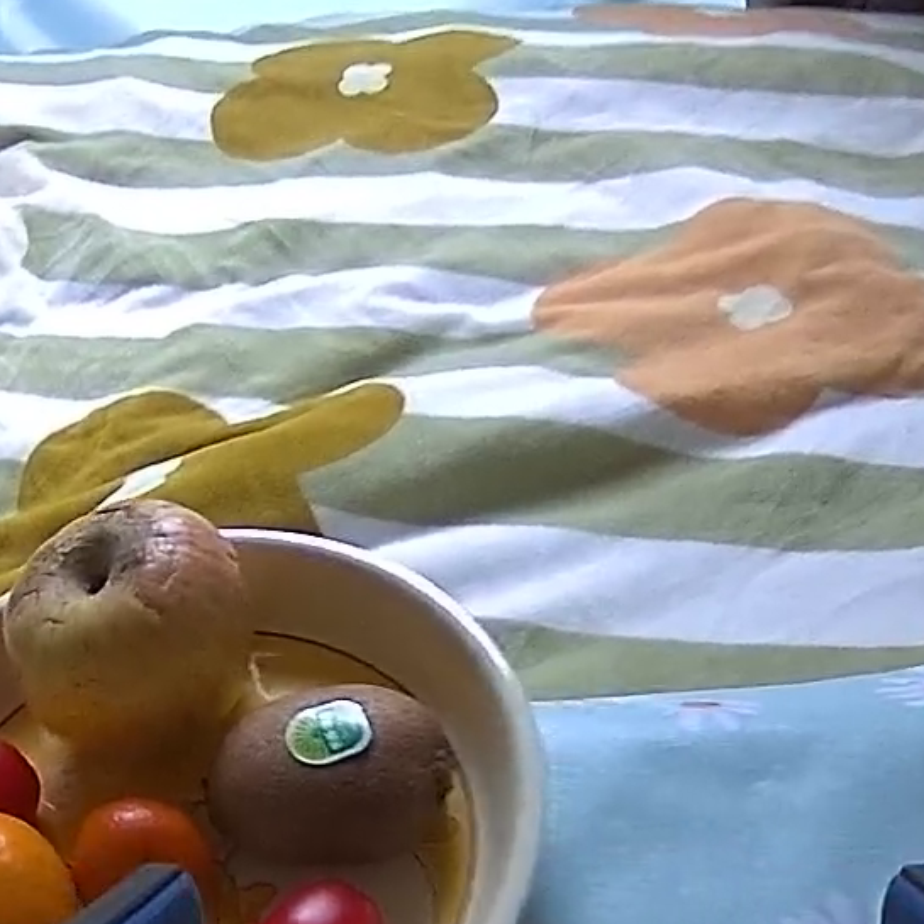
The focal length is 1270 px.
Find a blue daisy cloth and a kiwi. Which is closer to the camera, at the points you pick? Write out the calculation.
Blue daisy cloth: at (857, 765), depth ≈ 35.2 cm
Kiwi: at (334, 773), depth ≈ 31.0 cm
Comparison: 31.0 < 35.2
Answer: kiwi
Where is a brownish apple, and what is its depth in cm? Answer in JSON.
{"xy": [128, 629], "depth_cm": 31.4}
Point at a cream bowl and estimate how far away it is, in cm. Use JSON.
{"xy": [500, 731], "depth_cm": 32.8}
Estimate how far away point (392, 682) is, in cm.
36.9
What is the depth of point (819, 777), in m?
0.350
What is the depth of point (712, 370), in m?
0.763
